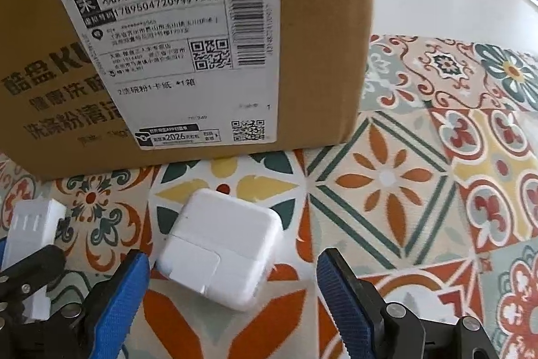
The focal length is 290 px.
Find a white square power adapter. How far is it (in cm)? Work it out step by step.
Location: (222, 249)
Edge pixels: (199, 294), (243, 200)
Size in pixels = sqrt((243 - 199)^2 + (294 - 200)^2) = 104 px
True size ≈ 4.3 cm
Distance from the camera = focal length * true size / size in pixels = 290 * 4.3 / 104 = 12.0 cm
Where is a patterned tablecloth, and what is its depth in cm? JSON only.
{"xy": [437, 185], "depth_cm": 13.0}
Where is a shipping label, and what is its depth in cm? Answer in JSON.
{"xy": [164, 13], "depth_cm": 8.4}
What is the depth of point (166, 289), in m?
0.135
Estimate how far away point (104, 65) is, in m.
0.102
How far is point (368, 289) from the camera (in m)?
0.083
